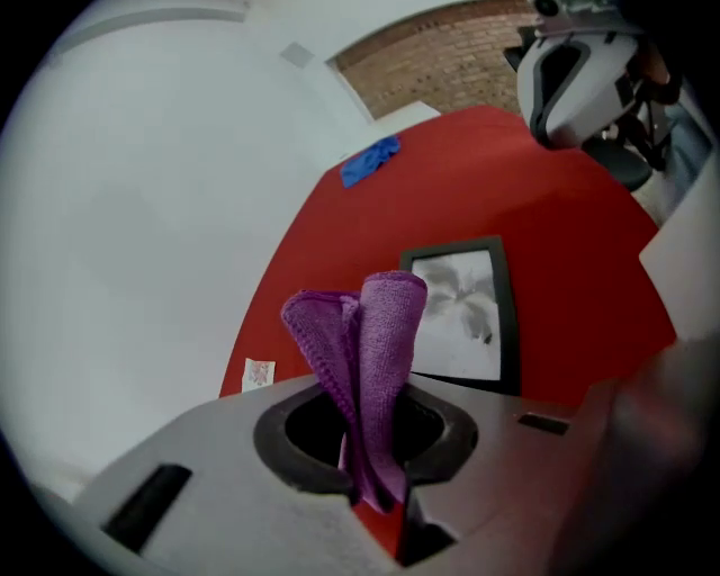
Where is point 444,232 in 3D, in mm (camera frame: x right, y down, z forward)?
(109, -72, 205)

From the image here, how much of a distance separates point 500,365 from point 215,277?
549 millimetres

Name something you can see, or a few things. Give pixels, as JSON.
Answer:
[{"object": "brick wall", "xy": [450, 69]}]

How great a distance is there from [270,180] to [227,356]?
0.59m

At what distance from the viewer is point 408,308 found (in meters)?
0.09

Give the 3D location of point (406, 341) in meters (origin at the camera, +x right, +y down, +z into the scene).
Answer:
(0.024, 0.029, 0.086)

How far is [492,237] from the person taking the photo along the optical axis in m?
0.15

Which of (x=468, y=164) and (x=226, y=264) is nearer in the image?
(x=468, y=164)

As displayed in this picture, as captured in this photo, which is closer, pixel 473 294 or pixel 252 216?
pixel 473 294

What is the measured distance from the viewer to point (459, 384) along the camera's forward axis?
11.2cm

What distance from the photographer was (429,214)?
23.7 centimetres

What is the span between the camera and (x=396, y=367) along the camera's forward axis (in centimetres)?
8.0

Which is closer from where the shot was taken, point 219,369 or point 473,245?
point 473,245

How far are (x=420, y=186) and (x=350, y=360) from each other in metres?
0.33

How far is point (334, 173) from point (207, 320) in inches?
28.21

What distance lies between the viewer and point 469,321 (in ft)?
0.43

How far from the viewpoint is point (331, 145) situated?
0.87m

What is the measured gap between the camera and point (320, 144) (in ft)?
2.55
